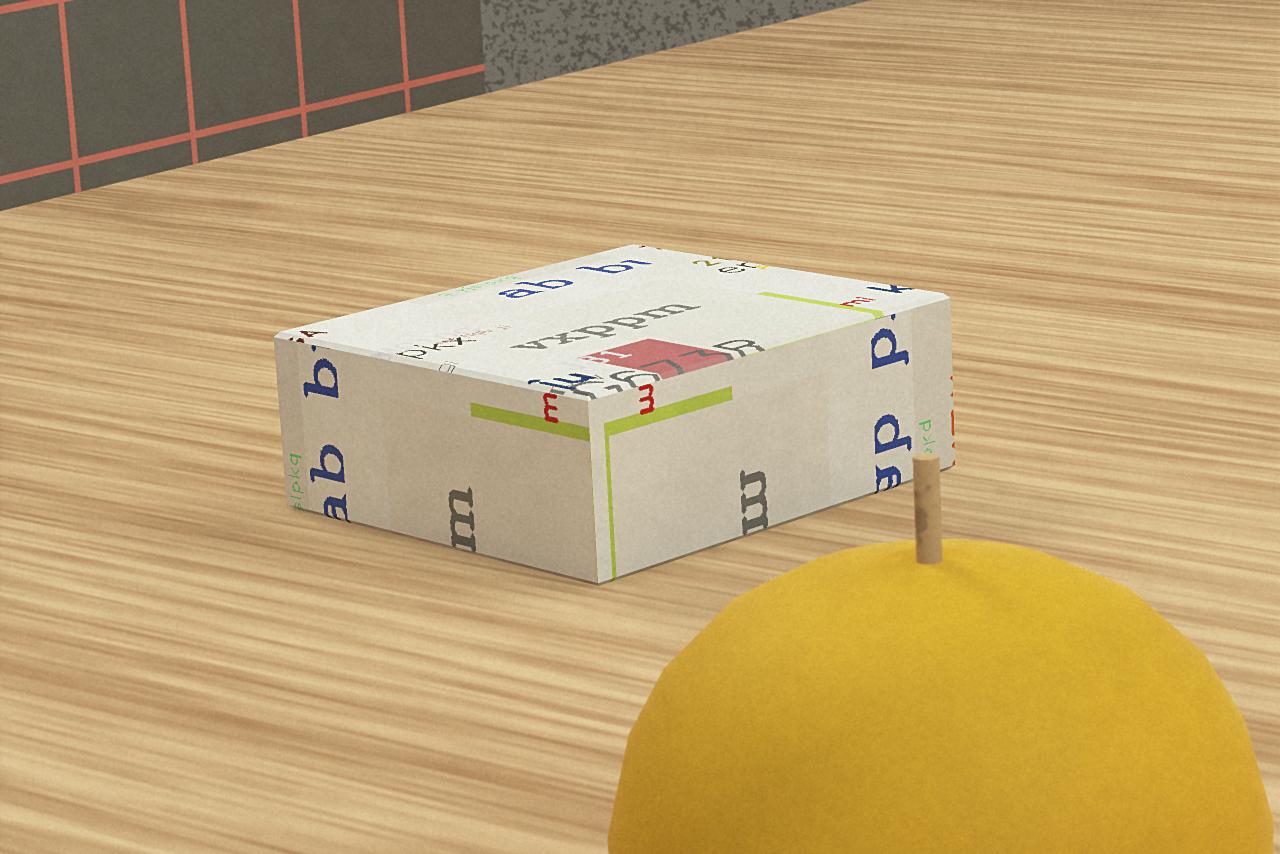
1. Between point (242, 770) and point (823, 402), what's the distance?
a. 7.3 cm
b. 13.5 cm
b
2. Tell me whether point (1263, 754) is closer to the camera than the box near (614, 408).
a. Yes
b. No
a
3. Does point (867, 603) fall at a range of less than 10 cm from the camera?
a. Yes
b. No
b
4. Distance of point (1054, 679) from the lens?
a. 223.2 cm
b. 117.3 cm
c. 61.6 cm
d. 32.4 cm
d
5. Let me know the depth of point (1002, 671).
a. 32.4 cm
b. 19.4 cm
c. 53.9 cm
a
